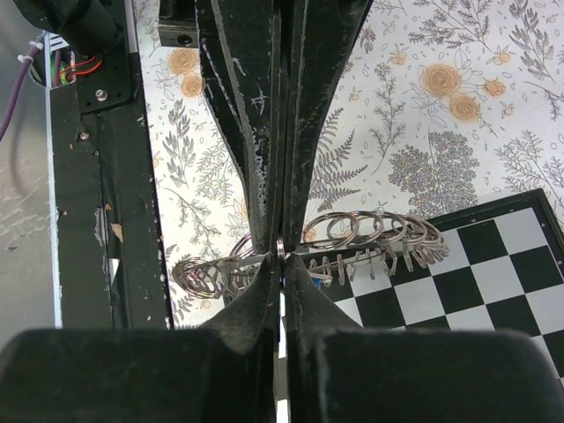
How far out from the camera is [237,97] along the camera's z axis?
111 mm

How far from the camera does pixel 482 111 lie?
39.5 cm

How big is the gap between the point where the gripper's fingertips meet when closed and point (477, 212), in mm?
272

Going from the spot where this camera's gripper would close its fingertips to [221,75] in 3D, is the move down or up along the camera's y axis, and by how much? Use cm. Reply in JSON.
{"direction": "up", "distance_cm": 6.8}

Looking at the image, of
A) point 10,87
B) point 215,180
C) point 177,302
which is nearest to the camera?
point 177,302

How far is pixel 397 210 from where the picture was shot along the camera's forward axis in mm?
385

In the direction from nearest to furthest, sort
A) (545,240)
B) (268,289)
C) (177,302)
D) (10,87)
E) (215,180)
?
(268,289) < (545,240) < (177,302) < (215,180) < (10,87)

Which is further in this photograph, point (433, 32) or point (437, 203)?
point (433, 32)

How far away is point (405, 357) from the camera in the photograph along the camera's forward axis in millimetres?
32

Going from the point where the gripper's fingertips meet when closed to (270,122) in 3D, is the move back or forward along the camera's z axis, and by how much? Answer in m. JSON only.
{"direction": "back", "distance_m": 0.036}

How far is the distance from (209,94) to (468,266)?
0.947ft

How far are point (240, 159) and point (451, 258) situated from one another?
26.9 centimetres

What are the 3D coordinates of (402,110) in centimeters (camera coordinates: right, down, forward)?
(13.0, -10.9, 41.0)

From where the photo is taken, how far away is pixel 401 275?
34.9 cm

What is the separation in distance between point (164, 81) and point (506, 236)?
0.412m

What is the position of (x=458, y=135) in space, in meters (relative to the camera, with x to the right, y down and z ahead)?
(0.183, -0.079, 0.393)

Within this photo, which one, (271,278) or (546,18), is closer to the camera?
(271,278)

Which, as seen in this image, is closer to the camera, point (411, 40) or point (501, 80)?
point (501, 80)

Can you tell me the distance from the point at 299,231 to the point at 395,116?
1.056 ft

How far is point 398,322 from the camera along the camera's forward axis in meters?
0.339

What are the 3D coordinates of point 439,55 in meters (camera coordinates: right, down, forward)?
(0.174, -0.172, 0.418)

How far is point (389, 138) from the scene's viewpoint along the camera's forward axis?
404 millimetres

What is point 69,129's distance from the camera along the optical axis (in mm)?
468

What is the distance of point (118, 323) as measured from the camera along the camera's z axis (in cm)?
39.9

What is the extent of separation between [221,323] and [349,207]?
0.324 m

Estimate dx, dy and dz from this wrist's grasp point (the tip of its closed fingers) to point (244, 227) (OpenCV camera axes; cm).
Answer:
(-4.0, -0.3, 25.6)

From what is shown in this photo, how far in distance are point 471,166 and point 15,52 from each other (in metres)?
0.594
